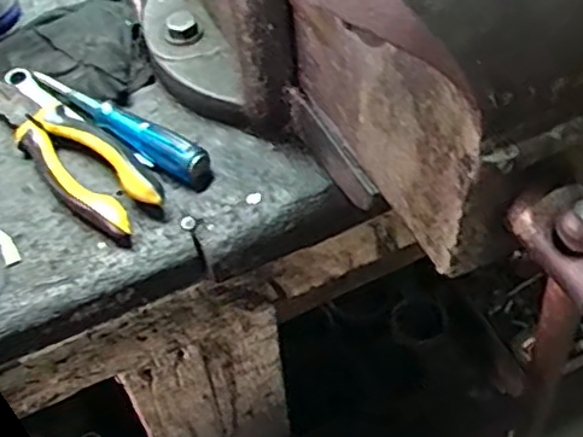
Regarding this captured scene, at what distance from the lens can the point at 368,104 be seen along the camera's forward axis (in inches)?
16.40

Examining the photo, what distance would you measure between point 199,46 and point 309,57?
14.0cm

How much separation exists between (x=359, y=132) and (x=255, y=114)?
0.370 feet

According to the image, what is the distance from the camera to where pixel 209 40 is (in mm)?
582

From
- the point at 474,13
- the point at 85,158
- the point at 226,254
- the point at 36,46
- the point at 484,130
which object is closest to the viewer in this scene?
the point at 474,13

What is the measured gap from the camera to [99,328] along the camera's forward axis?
510 mm

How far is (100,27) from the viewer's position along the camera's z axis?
2.098ft

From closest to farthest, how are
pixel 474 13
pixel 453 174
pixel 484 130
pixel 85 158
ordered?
pixel 474 13 → pixel 484 130 → pixel 453 174 → pixel 85 158

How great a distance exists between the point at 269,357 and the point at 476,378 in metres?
0.653

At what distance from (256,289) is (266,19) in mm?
206

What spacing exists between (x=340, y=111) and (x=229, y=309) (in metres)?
0.191

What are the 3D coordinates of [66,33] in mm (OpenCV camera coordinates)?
(-194, -160, 626)

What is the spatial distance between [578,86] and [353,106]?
0.151 m

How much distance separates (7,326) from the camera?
47.8cm

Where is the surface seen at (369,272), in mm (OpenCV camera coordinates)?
(97, 67, 899)

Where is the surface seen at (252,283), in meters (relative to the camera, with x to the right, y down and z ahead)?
(-0.030, 0.049, 0.554)

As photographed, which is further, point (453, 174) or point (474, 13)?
point (453, 174)

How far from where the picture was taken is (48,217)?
528 millimetres

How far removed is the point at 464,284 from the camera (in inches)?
46.17

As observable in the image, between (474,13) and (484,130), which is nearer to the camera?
(474,13)

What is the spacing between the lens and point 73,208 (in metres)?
0.528

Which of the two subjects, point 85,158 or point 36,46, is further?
point 36,46

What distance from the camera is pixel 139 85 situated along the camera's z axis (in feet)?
1.978
